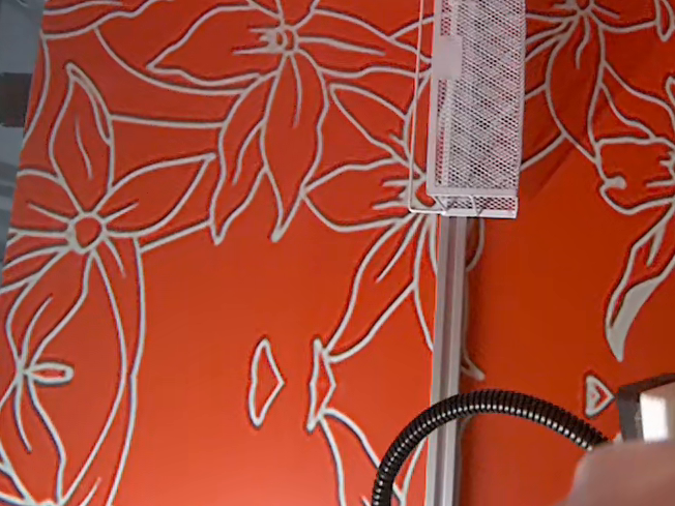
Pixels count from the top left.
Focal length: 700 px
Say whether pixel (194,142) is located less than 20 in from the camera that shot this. No.
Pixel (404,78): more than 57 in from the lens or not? No.
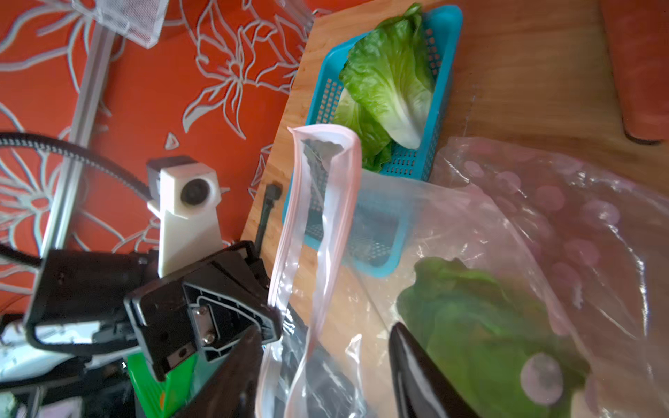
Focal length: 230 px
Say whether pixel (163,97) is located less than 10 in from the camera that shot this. No.
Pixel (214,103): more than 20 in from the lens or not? Yes.
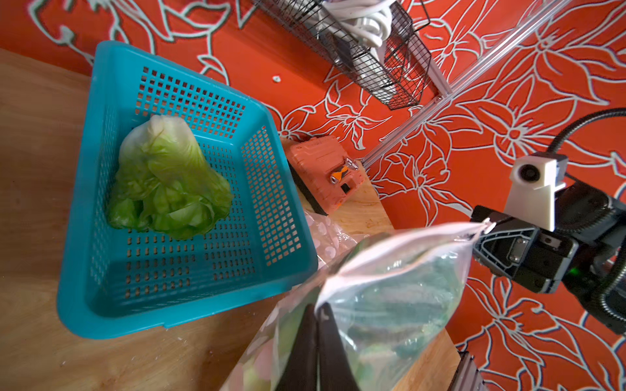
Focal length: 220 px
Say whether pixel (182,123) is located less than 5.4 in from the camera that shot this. No.
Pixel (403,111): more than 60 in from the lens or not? No.
